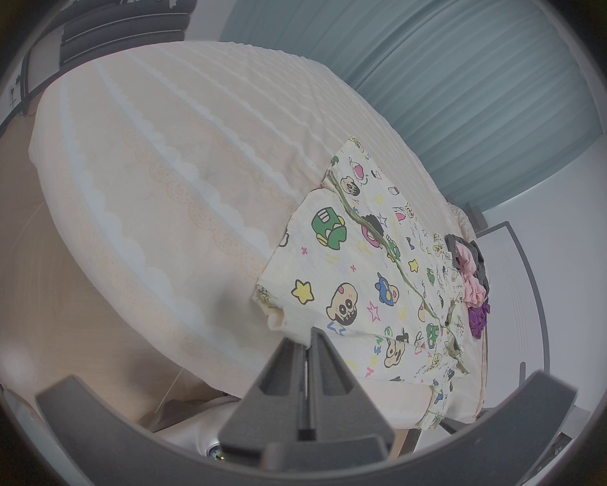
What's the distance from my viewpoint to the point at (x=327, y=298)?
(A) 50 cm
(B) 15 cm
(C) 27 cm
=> B
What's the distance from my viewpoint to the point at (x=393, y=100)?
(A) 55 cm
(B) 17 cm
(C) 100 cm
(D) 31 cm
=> C
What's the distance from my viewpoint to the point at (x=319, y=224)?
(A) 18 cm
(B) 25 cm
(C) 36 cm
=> A
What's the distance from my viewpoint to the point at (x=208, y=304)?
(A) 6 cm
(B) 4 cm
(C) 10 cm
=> C
